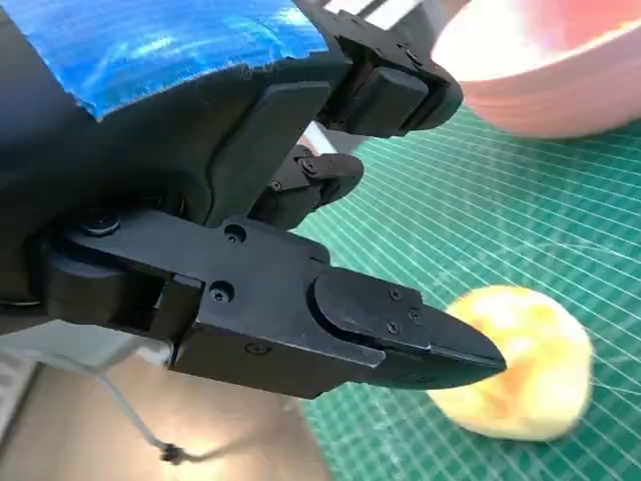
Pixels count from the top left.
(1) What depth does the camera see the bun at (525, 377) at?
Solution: 6.5 in
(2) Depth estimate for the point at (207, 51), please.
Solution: 2.3 in
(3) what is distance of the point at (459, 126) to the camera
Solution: 15.5 in
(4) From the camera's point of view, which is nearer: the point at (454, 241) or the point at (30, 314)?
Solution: the point at (30, 314)
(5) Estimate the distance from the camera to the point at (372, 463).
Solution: 8.8 in
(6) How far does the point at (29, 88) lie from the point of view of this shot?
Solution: 1.9 in
